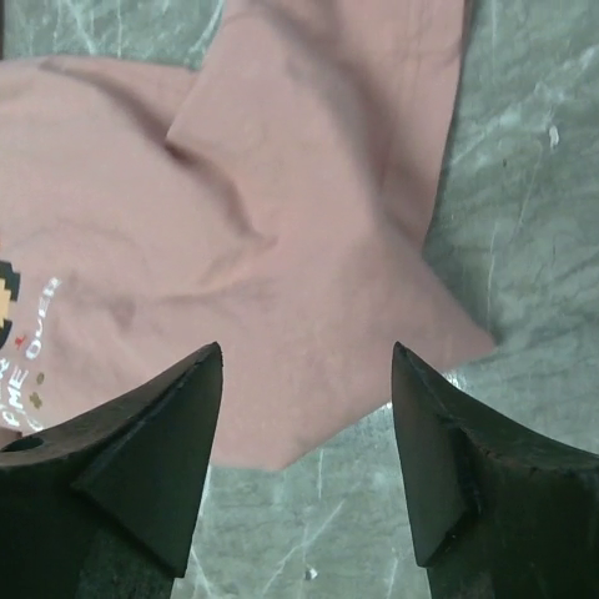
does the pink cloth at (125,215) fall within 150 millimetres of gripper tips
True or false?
false

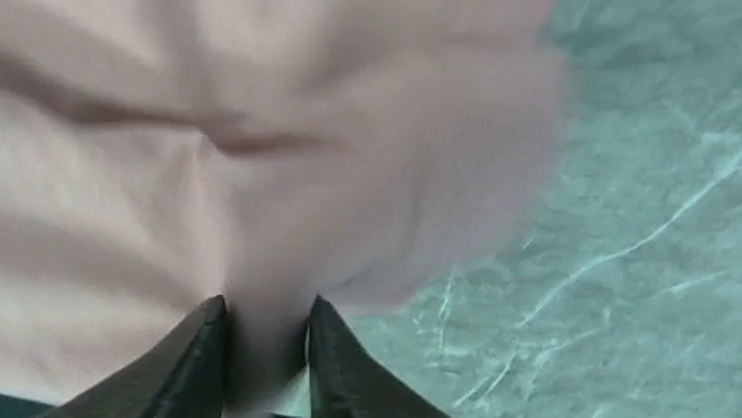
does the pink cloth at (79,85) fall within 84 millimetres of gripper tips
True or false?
false

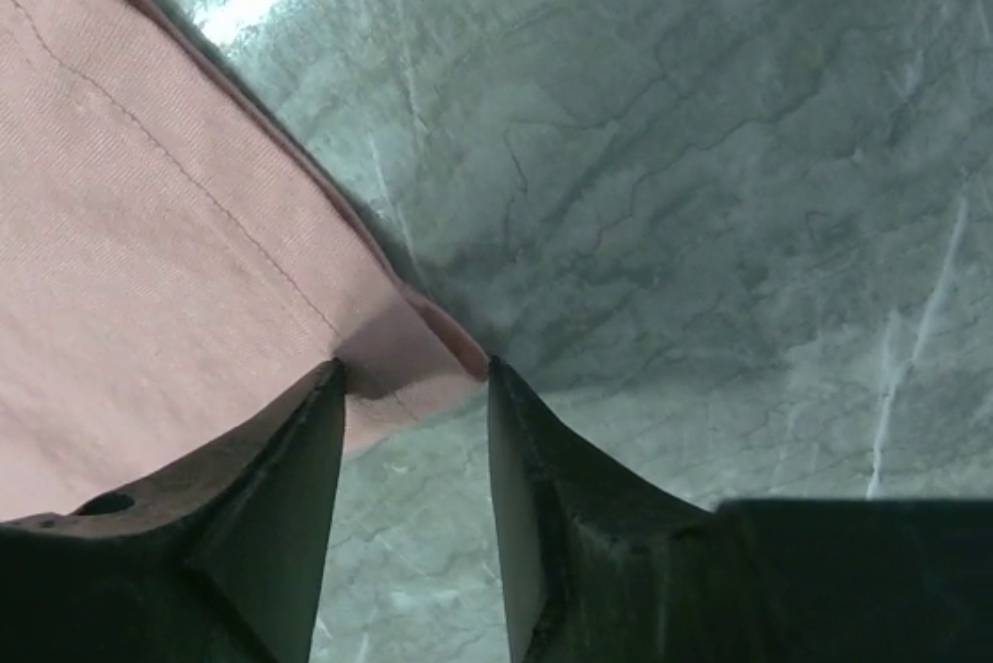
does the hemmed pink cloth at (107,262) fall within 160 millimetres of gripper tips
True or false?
true

